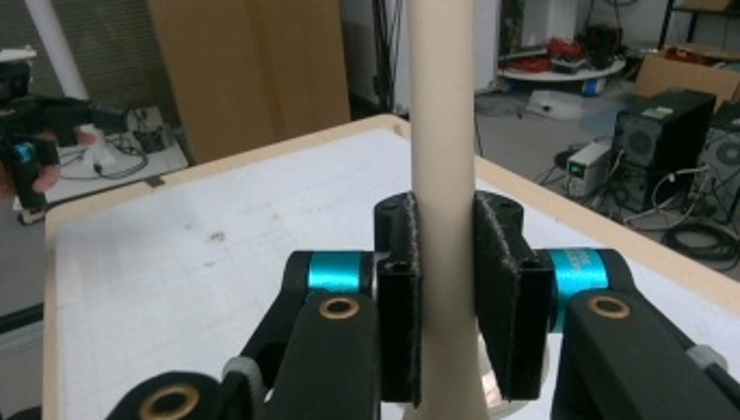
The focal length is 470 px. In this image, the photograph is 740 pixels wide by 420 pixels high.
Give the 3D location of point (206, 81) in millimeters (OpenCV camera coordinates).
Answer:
(-683, -540, 2018)

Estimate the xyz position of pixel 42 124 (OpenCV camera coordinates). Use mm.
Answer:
(-330, -86, 492)

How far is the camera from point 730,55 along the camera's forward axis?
2224 mm

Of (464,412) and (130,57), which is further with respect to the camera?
(130,57)

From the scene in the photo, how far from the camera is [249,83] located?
2.10 metres

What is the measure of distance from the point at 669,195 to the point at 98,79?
102.66 inches

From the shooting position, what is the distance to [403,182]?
64.7 cm

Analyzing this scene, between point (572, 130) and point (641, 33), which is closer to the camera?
point (572, 130)

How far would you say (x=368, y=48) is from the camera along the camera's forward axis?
238.9 centimetres

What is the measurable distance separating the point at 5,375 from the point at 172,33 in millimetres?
1290

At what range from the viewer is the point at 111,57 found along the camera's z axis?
94.40 inches

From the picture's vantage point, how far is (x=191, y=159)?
2.21m

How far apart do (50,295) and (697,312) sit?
0.64m

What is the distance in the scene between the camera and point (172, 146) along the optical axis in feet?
7.84

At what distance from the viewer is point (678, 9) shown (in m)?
2.45

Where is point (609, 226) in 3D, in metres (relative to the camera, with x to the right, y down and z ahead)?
(0.276, 0.019, 0.527)

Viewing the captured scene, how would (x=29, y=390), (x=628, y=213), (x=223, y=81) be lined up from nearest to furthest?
1. (x=29, y=390)
2. (x=628, y=213)
3. (x=223, y=81)

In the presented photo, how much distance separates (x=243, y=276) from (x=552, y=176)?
68.11 inches

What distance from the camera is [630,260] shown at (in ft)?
1.49

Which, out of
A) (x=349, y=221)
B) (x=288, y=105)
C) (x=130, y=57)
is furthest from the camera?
(x=130, y=57)

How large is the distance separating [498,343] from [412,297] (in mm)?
20

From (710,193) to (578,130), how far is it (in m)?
0.90

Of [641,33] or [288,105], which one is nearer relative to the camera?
[288,105]
